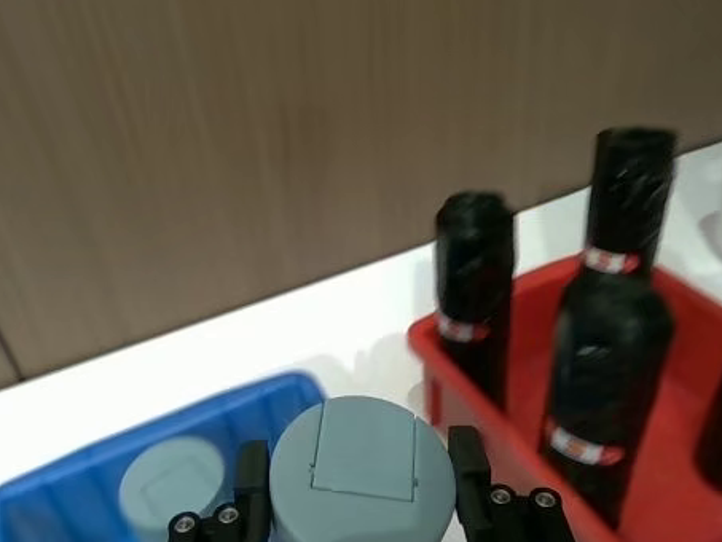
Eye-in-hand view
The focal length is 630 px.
How far away from the viewer does the point at <247, 145> sit?
[A] 456 millimetres [B] 740 millimetres
[A] 456 millimetres
Depth estimate for the point at <273, 389>, please.
[A] 172 millimetres [B] 347 millimetres [C] 698 millimetres
[B] 347 millimetres
Looking at this photo, what's the depth of the point at <560, 274>?
[A] 1286 millimetres [B] 737 millimetres [C] 422 millimetres [D] 242 millimetres
[C] 422 millimetres
Which of the point at <302, 428> and the point at <593, 115> is at the front, depth-wise?
[A] the point at <302, 428> [B] the point at <593, 115>
[A] the point at <302, 428>
